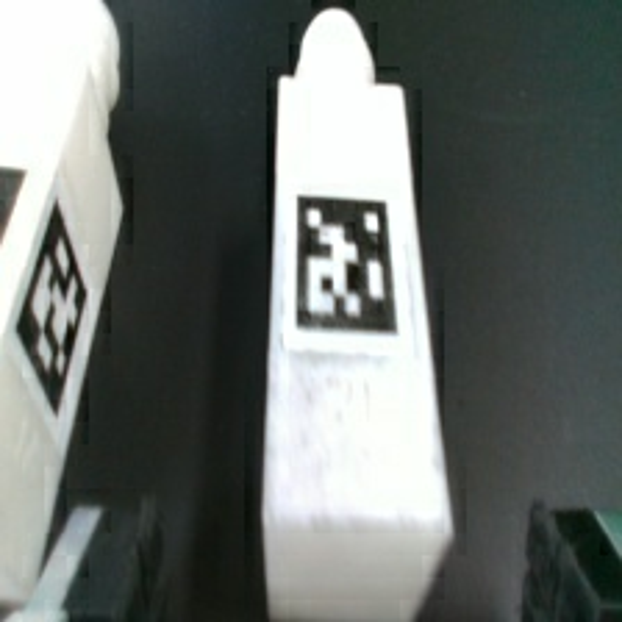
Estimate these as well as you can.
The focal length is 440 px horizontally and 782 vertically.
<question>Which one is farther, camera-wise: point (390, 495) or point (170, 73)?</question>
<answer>Point (170, 73).</answer>
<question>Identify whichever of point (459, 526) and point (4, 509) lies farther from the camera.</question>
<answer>Point (459, 526).</answer>
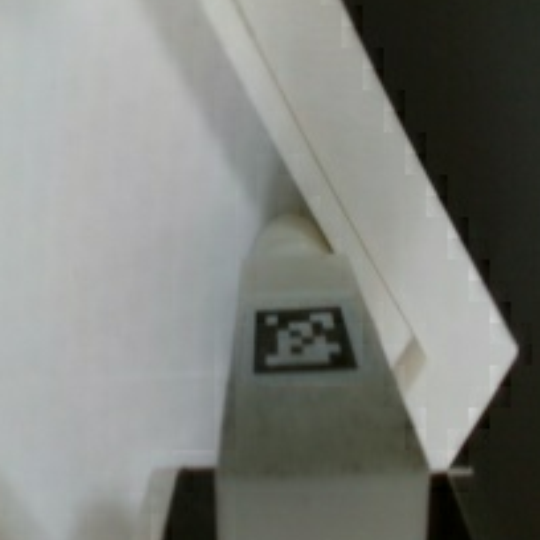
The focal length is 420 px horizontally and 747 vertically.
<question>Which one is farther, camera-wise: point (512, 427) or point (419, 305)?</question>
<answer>Point (512, 427).</answer>
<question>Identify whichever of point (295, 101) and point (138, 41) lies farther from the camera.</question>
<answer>Point (138, 41).</answer>
